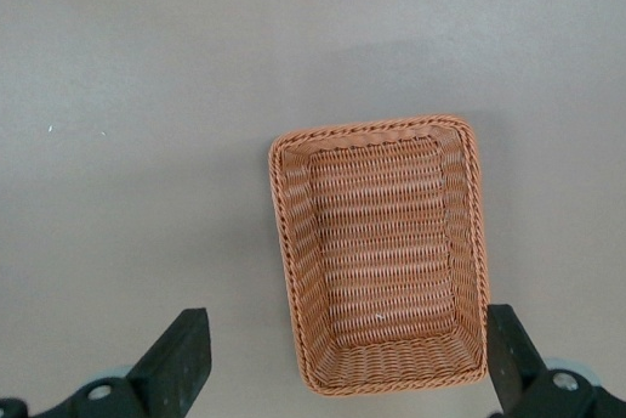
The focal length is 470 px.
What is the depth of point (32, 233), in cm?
63.2
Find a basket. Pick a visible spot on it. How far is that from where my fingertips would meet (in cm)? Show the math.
Where the fingertips would meet: pixel (349, 314), depth ≈ 16.4 cm
Basket: pixel (379, 213), depth ≈ 61.0 cm
Ahead = object depth - fingertip depth = 61.0 - 16.4 = 44.6 cm
Right of the fingertips ≈ 0.9 cm
Down from the fingertips ≈ 3.1 cm
Straight-line distance = √(ahead² + right² + down²) = √(44.6² + 0.9² + 3.1²) = 44.7 cm
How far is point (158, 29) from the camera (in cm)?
59.0
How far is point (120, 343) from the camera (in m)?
0.648
